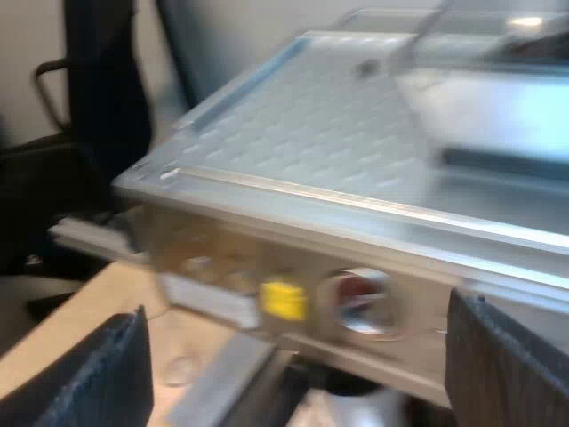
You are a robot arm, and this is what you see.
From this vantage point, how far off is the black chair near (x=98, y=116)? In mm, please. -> Around 1093 mm.
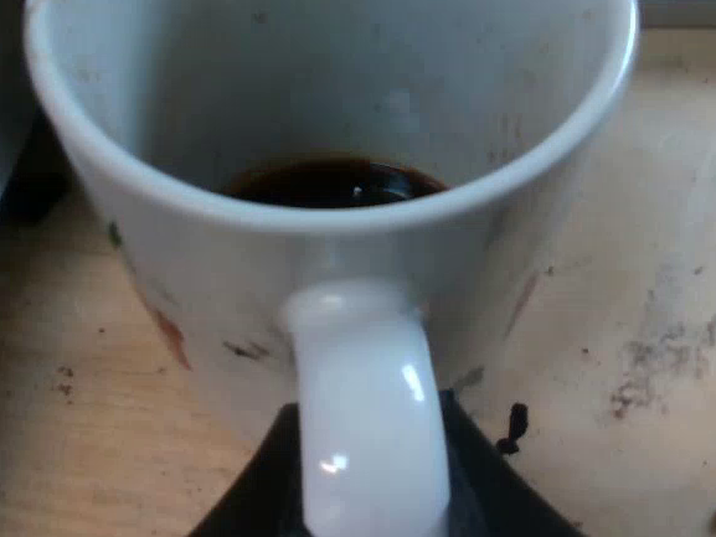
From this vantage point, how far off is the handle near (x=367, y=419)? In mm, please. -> Around 87 mm.
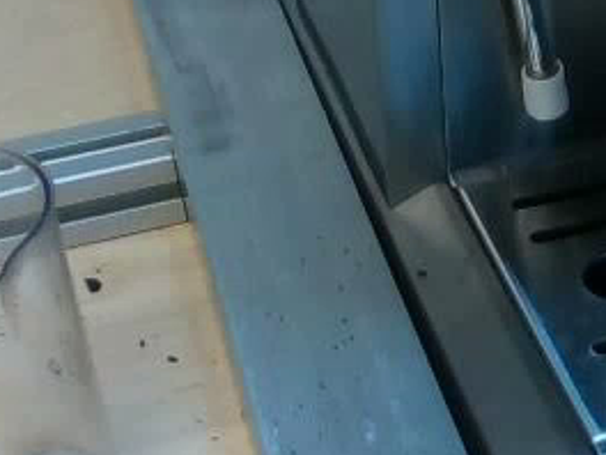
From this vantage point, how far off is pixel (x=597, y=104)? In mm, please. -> Around 414 mm.
